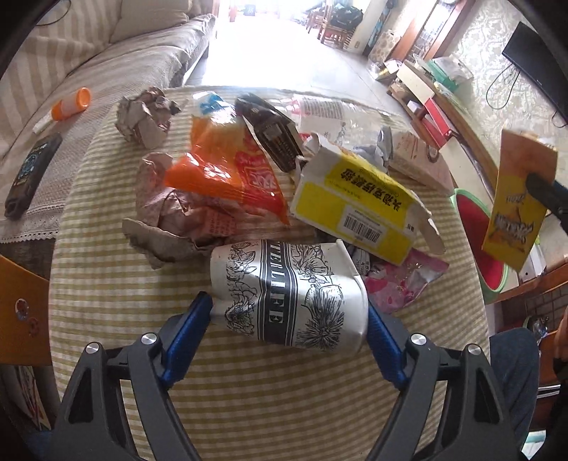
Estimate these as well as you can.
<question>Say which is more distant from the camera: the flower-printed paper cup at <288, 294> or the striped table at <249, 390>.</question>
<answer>the striped table</answer>
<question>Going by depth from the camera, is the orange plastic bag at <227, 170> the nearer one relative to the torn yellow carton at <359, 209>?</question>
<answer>yes</answer>
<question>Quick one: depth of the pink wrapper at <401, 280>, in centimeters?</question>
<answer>15.4 centimeters</answer>
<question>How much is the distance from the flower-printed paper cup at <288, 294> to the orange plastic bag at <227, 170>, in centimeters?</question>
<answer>7.8 centimeters</answer>
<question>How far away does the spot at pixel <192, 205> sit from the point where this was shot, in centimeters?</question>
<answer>11.9 centimeters</answer>
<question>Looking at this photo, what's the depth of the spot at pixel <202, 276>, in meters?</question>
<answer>0.160 meters</answer>
